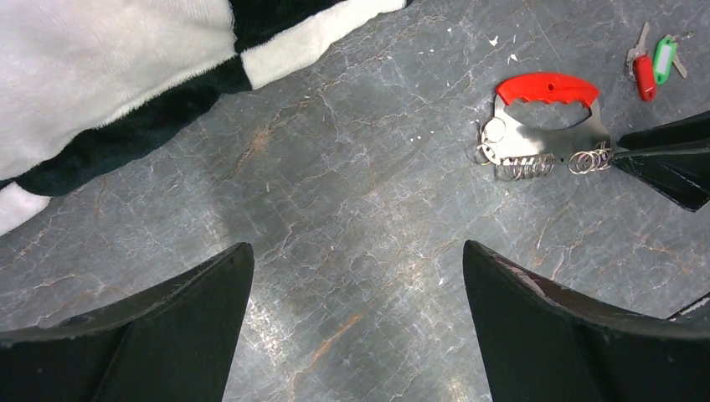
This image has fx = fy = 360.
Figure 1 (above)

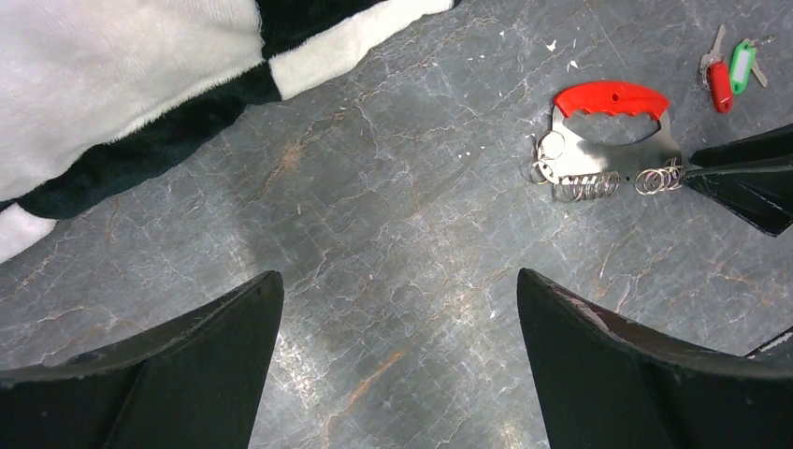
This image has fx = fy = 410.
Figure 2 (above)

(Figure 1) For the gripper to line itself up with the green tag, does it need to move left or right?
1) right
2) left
1
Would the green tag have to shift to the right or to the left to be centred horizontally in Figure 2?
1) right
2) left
2
